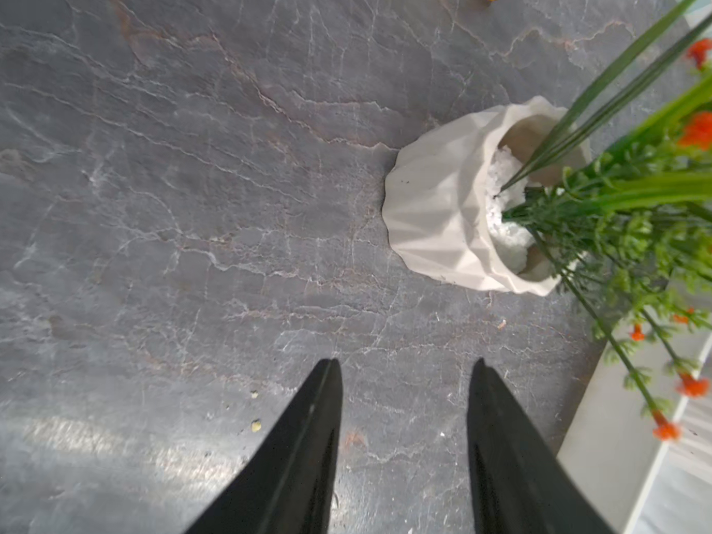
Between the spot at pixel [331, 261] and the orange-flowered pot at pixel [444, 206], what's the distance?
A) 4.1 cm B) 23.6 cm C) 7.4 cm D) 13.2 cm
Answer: C
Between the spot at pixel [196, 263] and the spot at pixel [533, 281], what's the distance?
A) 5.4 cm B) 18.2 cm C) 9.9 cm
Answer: B
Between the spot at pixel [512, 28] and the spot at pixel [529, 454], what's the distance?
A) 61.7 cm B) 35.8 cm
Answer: B
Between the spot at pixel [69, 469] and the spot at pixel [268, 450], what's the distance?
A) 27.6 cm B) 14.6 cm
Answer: B
